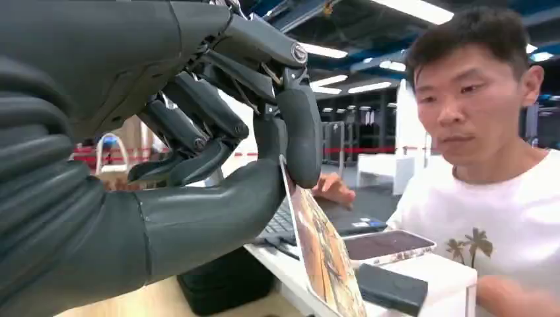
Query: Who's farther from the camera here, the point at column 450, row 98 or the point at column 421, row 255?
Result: point at column 450, row 98
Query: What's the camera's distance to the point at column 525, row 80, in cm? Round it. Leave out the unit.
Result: 43
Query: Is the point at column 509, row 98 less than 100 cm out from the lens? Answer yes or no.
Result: Yes
